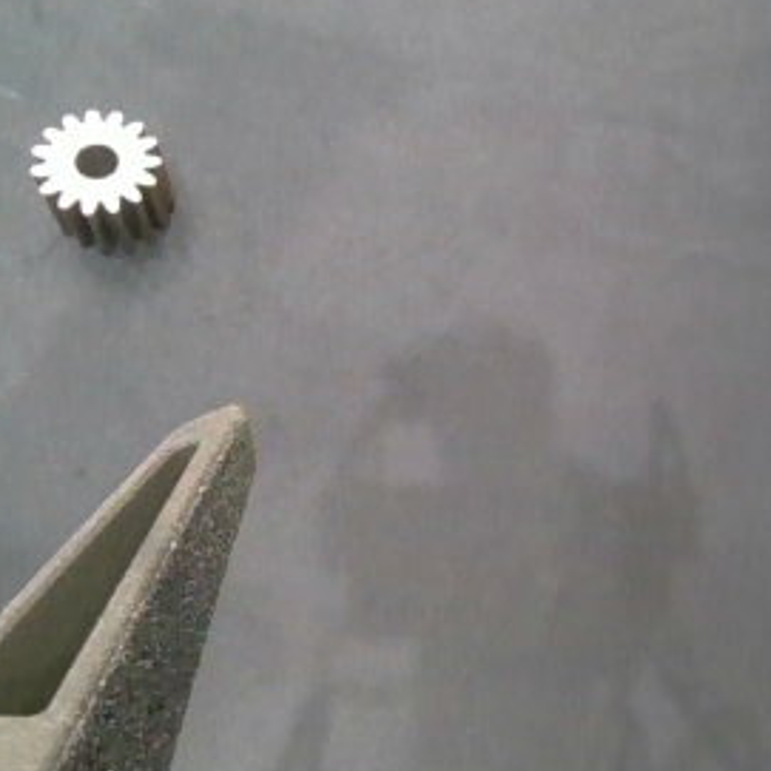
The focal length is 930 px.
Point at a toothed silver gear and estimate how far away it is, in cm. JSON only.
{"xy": [98, 172], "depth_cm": 32.4}
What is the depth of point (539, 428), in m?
0.338
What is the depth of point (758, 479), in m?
0.345
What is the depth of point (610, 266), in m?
0.364
